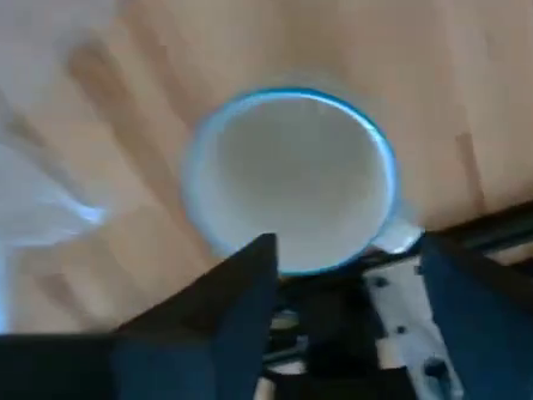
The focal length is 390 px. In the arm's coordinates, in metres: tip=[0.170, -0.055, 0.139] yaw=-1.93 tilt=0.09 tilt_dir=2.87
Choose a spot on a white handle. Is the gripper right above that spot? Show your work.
White handle: at (398, 237)
Going straight down, the gripper lands at: (333, 111)
Gap right in the image ~ 0.046 m
Gap up in the image ~ -0.088 m
Image right, in the arm's axes = (cos(yaw), sin(yaw)) = (cos(-1.93), sin(-1.93)) = (-0.352, -0.936)
Image up, in the arm's axes = (-sin(yaw), cos(yaw)) = (0.936, -0.352)
Move = gap right * image right + gap up * image up = 0.046 * (-0.352, -0.936) + (-0.088) * (0.936, -0.352) = (-0.099, -0.012) m
Target = tip + move = (0.170, -0.055) + (-0.099, -0.012) = (0.071, -0.067) m
Distance to move = sqrt((-0.099)**2 + (-0.012)**2) = 0.100 m
Lined up (within 0.02 m)? 0.100 >= 0.02, so no
